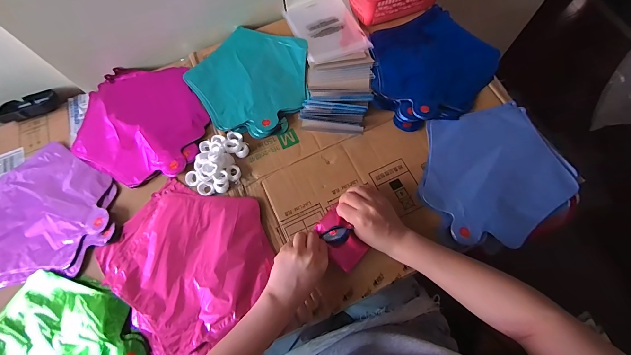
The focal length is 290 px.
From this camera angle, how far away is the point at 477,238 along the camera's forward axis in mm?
456

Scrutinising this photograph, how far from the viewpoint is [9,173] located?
54.1 cm

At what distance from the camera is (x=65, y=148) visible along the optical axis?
0.55m

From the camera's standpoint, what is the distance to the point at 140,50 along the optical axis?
596 millimetres

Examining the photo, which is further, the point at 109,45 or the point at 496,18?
the point at 496,18

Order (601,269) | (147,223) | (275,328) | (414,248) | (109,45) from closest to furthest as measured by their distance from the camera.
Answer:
(275,328), (414,248), (147,223), (109,45), (601,269)

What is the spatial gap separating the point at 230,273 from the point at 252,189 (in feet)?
0.46

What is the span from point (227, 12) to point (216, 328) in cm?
60.9

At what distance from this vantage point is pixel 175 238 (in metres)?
0.47

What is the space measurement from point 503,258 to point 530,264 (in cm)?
12.6

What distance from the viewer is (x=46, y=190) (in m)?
0.52

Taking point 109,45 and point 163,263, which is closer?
point 163,263

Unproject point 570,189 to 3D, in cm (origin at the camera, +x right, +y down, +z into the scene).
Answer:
(41.8, 2.0, 47.7)

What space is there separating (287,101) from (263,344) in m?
0.40

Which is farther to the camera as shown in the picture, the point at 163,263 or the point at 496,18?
the point at 496,18

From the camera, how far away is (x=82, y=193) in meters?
0.51

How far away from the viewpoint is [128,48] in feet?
1.91

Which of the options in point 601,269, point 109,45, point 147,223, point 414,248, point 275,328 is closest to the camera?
point 275,328

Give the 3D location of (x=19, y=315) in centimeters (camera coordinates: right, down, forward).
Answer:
(-44.6, 20.7, 43.9)

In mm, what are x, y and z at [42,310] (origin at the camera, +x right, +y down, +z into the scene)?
(-414, 201, 442)

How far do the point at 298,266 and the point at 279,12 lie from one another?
0.56 meters

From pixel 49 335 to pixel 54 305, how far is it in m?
0.04

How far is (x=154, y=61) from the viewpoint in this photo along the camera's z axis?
0.62 m
